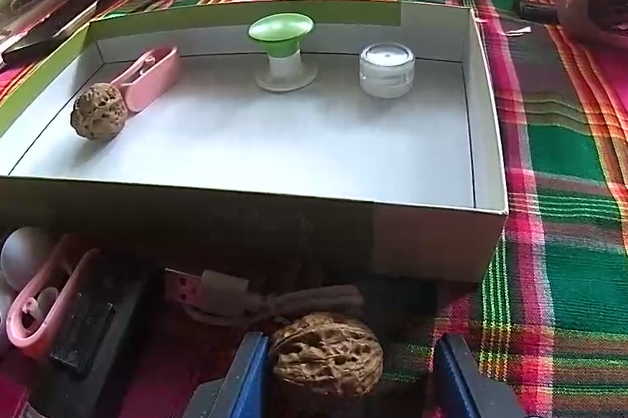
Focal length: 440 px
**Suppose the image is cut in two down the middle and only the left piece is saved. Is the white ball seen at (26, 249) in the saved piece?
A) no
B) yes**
B

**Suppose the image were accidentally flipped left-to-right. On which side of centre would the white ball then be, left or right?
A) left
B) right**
B

